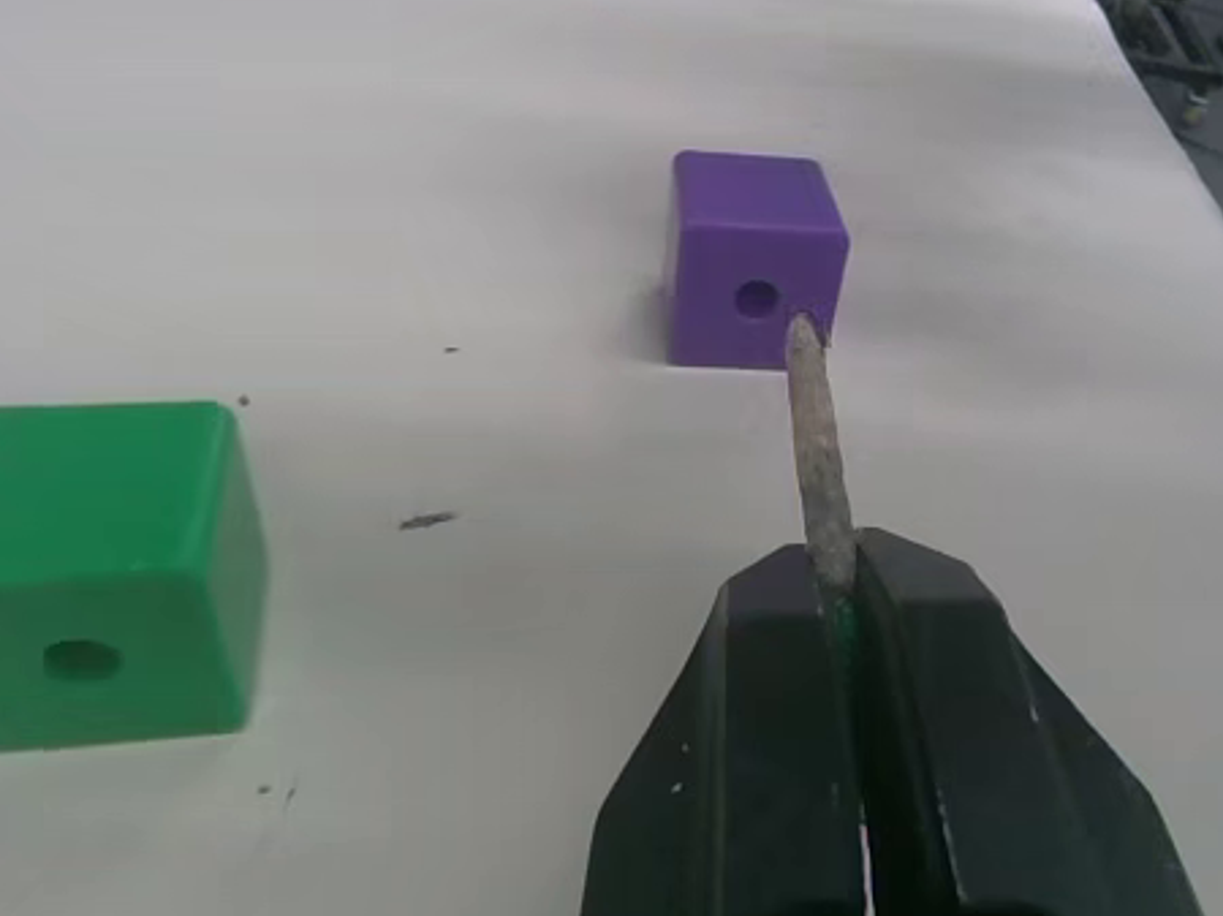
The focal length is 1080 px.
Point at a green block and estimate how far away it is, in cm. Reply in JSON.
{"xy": [80, 569], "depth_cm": 10.7}
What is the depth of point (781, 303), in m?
0.19
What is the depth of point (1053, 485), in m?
0.18
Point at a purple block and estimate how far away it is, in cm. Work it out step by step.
Pixel: (759, 265)
Endpoints: (753, 367), (763, 155)
Span in the image = √((763 - 753)² + (367 - 155)²) = 212 px
Actual span ≈ 3.9 cm
Depth = focal length × actual span / span in the image = 1080 × 3.9 / 212 = 19.9 cm
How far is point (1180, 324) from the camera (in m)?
0.23
